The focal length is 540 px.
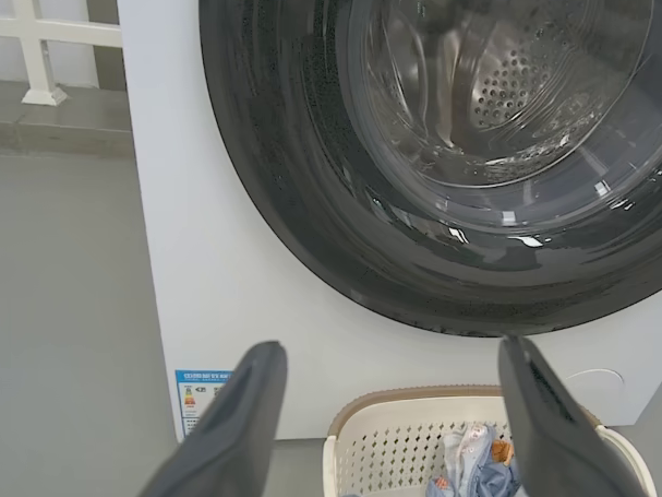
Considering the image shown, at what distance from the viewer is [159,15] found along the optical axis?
35.8 centimetres

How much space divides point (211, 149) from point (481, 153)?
226 mm

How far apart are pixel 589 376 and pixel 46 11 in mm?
1182

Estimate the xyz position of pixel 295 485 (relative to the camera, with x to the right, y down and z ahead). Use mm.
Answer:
(-37, 250, 569)

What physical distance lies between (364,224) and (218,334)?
0.577 ft

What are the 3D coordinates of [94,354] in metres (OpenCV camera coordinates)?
(-0.291, 0.133, 0.706)

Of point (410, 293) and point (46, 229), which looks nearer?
point (410, 293)

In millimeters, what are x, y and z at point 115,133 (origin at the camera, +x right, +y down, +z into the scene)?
(-414, -220, 1107)

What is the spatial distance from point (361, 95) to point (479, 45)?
10.8cm

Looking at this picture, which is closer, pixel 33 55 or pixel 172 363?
pixel 172 363

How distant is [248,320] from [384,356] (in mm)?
139

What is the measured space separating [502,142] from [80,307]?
610mm

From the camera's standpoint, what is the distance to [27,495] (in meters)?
0.545

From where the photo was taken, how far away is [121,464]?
1.892 feet

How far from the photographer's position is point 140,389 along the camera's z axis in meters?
0.663

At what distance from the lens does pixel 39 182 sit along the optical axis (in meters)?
1.065

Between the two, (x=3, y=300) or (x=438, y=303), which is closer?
(x=438, y=303)

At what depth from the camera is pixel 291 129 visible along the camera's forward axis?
382mm

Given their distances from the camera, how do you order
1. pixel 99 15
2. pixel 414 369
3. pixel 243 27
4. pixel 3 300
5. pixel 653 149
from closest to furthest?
pixel 243 27 → pixel 653 149 → pixel 414 369 → pixel 3 300 → pixel 99 15

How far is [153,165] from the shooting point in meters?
0.410

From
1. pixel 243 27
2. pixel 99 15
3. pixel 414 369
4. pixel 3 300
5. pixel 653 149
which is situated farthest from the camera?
pixel 99 15

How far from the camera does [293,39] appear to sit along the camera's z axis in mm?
356

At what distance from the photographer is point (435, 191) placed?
1.507 feet
